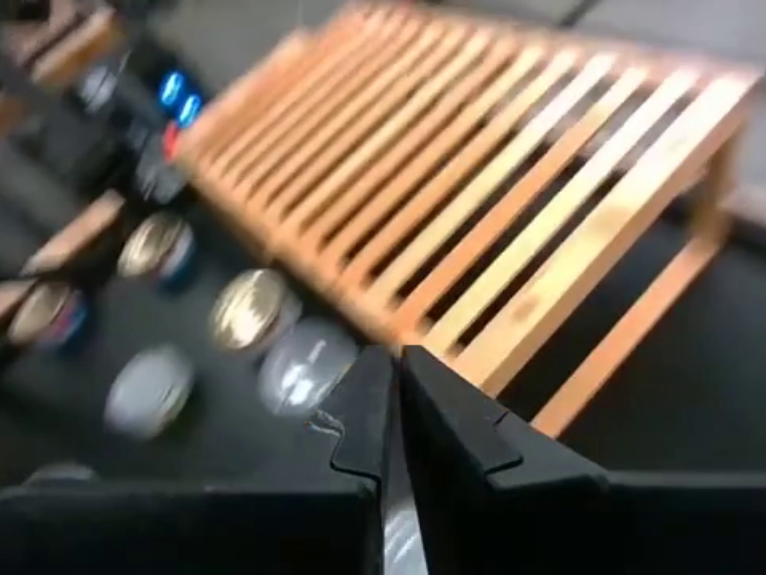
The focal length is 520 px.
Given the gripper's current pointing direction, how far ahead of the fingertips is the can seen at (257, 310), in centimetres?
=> Projected onto the approach axis, the distance from the fingertips to the can seen at (257, 310) comes to 37.8 cm.
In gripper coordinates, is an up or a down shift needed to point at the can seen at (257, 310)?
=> To aim directly at the can seen at (257, 310), the end effector must shift, in its own frame, down.
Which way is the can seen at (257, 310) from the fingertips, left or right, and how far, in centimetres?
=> Seen from the wrist camera, the can seen at (257, 310) is offset from the fingertips by 10.5 cm left.
